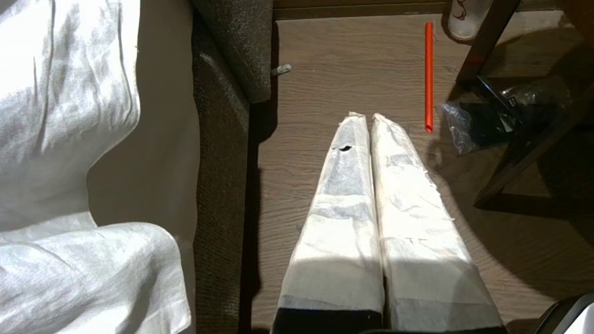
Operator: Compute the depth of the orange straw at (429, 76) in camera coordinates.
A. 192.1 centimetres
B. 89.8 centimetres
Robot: B.
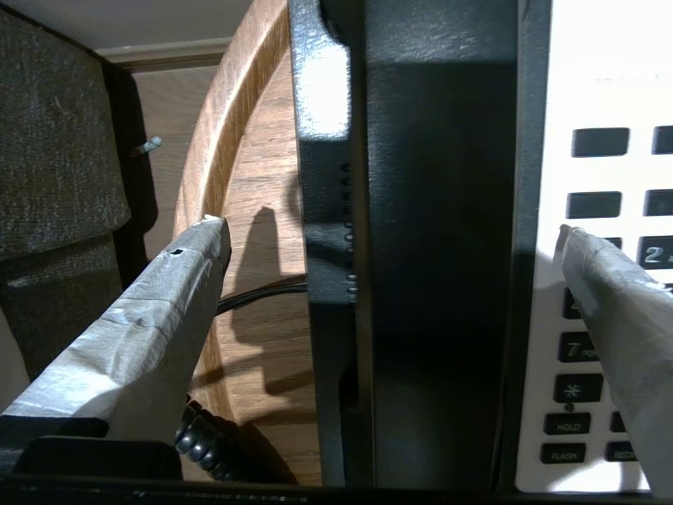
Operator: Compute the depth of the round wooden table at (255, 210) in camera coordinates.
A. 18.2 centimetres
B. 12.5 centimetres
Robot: A.
